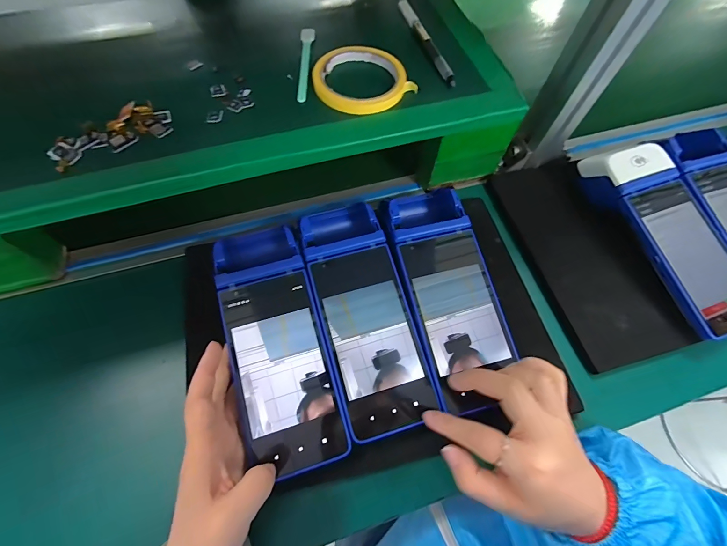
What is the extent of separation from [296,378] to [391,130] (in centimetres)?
25.8

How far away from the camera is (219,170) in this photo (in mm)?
302

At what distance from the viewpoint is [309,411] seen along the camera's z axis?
274 mm

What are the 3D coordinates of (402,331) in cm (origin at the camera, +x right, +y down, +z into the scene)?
(3.5, 5.2, 30.0)

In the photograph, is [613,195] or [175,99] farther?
[613,195]

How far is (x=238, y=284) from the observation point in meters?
0.298

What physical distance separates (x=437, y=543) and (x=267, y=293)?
0.264 m

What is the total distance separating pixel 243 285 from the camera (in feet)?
0.979

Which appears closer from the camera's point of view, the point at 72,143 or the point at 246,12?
the point at 72,143

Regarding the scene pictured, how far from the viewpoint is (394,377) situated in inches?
11.32

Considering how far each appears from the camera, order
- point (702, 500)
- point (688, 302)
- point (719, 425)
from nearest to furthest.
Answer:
point (702, 500) < point (688, 302) < point (719, 425)

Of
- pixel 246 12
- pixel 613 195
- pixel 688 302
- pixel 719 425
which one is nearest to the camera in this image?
pixel 688 302

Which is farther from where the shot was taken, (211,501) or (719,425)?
(719,425)

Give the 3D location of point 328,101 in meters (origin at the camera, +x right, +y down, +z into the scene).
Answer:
(-0.035, -0.169, 0.330)

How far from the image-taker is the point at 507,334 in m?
0.304

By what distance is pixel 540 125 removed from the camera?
38.5cm

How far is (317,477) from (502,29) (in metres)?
0.792

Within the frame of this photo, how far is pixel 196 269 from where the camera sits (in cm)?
36.0

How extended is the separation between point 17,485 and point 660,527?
3.523 ft

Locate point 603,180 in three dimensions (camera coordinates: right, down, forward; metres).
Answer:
(0.265, -0.102, 0.369)

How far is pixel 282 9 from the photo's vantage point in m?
0.430

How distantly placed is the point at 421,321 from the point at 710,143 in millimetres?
418

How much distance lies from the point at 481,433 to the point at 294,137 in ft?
0.983
